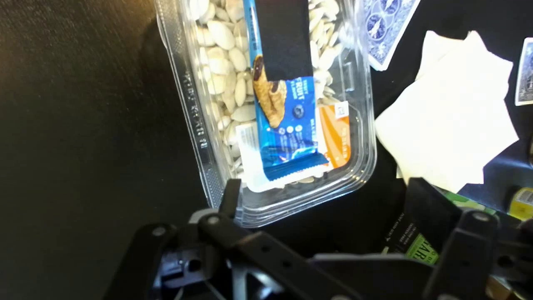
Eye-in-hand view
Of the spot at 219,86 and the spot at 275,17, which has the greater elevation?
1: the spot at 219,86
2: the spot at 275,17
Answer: 2
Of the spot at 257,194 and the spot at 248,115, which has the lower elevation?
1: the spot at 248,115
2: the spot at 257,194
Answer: 1
